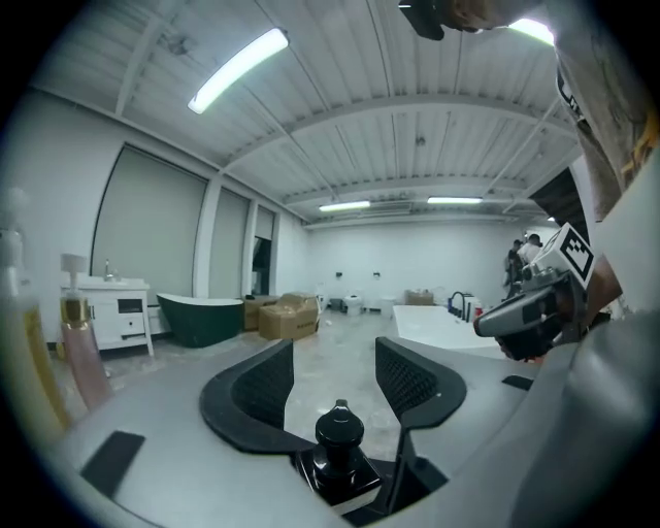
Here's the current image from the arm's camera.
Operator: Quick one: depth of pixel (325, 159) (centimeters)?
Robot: 237.2
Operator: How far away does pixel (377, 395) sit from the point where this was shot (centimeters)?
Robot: 108.2
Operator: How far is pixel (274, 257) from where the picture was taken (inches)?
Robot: 150.4
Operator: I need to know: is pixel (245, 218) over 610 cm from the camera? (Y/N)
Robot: N
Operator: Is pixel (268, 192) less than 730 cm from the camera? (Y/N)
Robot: Y
